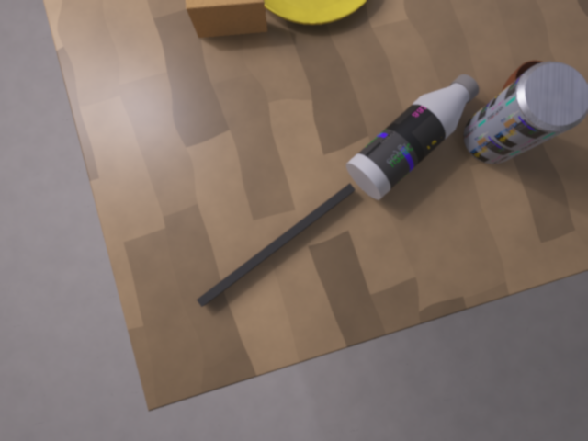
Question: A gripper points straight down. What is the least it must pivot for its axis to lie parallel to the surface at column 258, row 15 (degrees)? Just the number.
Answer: 0

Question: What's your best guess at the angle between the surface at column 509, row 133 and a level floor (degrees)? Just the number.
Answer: 90

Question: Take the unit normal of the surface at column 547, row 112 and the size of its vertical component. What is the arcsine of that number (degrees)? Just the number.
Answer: 90

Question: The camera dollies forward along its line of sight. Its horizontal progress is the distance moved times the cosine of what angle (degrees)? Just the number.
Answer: 84

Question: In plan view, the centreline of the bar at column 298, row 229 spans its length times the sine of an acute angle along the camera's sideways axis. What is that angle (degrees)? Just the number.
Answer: 54

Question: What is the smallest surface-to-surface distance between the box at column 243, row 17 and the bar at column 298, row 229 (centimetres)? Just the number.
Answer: 21.6

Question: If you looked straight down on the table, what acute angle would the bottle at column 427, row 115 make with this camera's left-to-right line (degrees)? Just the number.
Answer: 42

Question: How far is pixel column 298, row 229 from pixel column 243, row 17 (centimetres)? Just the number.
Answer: 25.3

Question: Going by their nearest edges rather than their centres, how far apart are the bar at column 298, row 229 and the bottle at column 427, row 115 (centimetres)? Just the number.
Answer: 0.9

